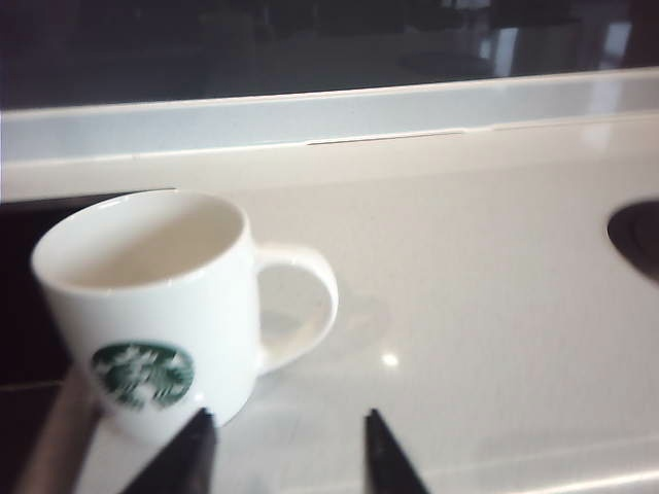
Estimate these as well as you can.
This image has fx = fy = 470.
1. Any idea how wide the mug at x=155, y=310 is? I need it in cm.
9.3cm
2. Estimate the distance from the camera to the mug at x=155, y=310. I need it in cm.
16.7cm
